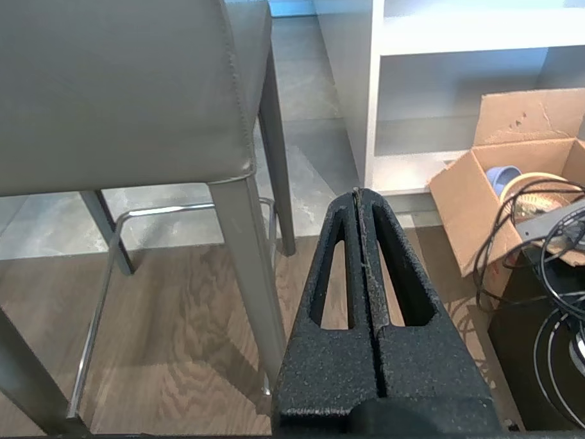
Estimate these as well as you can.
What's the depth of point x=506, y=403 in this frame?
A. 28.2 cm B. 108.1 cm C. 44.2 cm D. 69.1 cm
D
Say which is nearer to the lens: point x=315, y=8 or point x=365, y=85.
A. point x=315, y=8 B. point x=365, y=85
B
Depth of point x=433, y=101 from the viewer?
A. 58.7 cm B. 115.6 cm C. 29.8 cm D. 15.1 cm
B
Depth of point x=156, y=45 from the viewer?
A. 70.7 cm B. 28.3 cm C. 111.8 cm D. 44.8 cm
B
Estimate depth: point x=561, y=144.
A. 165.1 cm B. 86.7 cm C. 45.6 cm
B
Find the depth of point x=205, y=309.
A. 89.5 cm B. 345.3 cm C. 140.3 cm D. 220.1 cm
A
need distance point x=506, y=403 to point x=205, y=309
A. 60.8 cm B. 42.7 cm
A
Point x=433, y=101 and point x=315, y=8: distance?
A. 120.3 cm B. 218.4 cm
A
